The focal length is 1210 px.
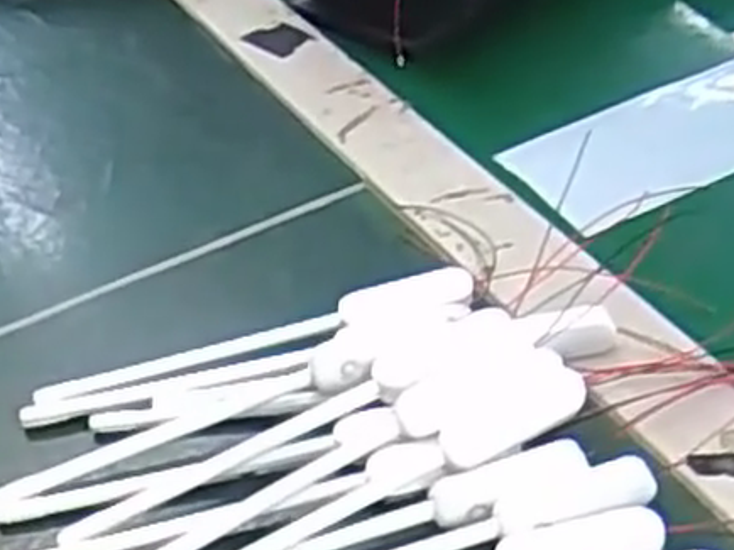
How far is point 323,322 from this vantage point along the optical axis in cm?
39.5

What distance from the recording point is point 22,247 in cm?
44.7

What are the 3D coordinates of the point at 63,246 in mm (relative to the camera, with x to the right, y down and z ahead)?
(-112, -11, 445)

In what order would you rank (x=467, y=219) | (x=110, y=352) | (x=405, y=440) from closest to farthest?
(x=405, y=440) < (x=110, y=352) < (x=467, y=219)

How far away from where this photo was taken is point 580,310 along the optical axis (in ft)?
1.24

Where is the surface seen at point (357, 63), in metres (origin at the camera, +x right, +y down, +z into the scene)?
(-0.004, -0.092, 0.527)

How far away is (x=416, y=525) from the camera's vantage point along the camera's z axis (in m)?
0.33

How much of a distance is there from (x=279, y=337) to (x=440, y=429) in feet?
0.23

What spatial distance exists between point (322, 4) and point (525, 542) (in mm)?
311

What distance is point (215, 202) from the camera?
1.504 feet

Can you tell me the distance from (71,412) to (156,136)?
6.20 inches

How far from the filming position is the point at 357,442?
351 mm

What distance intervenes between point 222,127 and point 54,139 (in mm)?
70

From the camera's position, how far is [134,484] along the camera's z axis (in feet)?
1.16

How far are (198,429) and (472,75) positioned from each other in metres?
0.27

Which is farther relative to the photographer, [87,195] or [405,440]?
[87,195]

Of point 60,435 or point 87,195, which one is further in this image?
point 87,195

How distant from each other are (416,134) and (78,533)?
21.9cm

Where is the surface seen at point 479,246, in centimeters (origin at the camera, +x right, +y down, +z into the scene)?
(4.0, -1.0, 43.2)

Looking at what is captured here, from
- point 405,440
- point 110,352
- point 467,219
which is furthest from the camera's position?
point 467,219

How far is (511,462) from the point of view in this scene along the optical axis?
1.108 ft

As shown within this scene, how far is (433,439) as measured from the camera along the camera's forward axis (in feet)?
1.13
